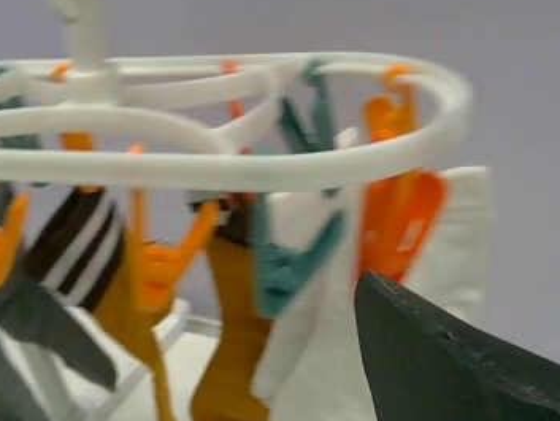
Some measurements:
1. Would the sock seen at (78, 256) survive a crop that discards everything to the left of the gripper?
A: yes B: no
B: no
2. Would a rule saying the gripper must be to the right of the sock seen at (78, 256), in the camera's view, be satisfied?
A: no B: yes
B: yes
